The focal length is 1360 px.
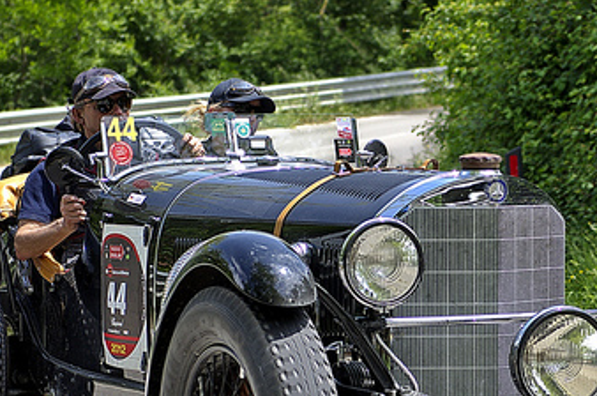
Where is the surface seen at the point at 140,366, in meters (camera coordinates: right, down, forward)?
(-0.63, 0.67, 5.47)

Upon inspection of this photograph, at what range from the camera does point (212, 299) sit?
4.39 m

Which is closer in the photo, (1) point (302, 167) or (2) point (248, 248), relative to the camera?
(2) point (248, 248)

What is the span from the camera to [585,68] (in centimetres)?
1177

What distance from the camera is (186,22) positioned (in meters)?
33.0

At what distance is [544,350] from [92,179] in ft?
8.06

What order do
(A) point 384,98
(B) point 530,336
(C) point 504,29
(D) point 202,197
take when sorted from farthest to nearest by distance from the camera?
1. (A) point 384,98
2. (C) point 504,29
3. (D) point 202,197
4. (B) point 530,336

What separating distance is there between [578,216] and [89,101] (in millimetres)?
5672

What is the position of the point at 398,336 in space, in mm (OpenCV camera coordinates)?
(340, 474, 4630)

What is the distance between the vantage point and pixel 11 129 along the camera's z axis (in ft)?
76.2

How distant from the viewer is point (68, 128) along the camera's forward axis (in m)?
6.92

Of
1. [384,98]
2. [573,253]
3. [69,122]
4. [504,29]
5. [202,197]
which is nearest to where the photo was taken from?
[202,197]

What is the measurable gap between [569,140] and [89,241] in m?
6.29

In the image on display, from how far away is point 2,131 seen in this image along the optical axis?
2310cm

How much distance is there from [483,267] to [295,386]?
0.99 metres

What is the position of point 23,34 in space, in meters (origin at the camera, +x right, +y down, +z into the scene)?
(-5.84, -3.48, 29.71)

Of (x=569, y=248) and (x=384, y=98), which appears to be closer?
(x=569, y=248)

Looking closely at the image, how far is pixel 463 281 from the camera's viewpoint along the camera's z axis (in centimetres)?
469

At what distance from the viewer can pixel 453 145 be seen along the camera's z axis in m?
13.4

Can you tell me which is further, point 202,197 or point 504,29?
point 504,29

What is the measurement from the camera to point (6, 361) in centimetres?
605

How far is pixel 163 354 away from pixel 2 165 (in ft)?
58.9

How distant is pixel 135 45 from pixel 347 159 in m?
27.3
